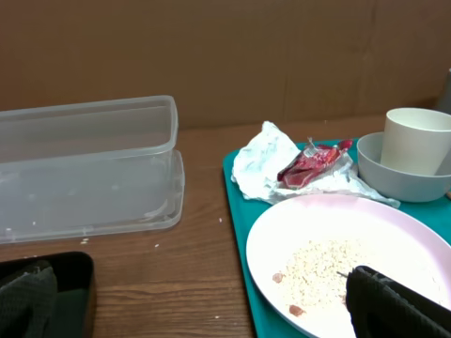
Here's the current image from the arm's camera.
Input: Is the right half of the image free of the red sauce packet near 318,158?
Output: no
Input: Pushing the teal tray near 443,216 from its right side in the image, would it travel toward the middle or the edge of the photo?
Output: the middle
